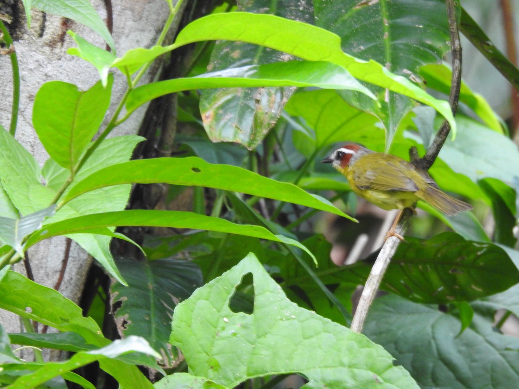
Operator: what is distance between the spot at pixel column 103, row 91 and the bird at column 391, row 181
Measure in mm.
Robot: approximately 317 millimetres
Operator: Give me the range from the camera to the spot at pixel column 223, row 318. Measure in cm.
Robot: approximately 33.7 centimetres
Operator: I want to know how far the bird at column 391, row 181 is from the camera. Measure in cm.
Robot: approximately 58.1 centimetres
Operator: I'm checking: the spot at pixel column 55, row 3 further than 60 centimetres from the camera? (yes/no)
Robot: no
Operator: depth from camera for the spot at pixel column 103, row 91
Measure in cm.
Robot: approximately 31.1 centimetres
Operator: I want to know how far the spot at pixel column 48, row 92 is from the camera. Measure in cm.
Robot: approximately 31.0 centimetres
